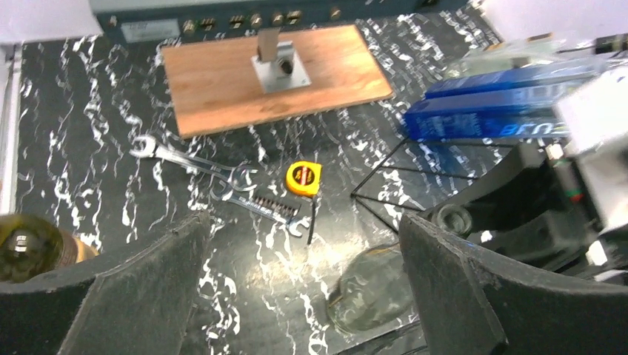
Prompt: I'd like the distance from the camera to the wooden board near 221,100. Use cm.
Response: Approx. 60.7 centimeters

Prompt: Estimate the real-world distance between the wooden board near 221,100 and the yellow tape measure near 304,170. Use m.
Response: Approx. 0.215 meters

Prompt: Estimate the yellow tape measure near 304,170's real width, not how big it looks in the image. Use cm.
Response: Approx. 5.7 centimeters

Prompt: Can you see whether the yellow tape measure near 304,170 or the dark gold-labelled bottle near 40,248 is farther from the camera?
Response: The yellow tape measure

